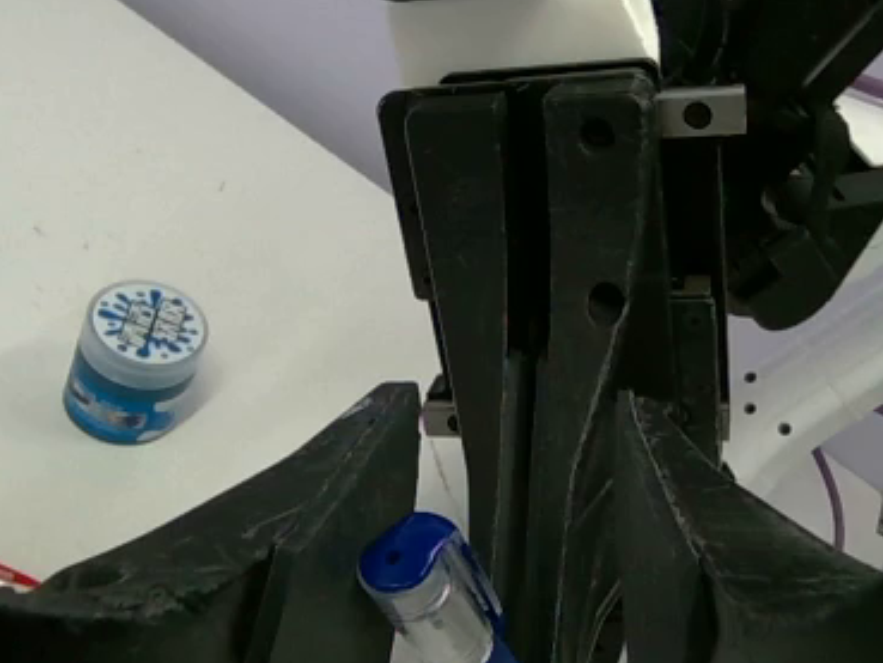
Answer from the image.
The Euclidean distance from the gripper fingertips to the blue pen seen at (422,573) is 4.2 cm.
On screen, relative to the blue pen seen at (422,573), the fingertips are higher.
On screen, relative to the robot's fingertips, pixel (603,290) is higher.
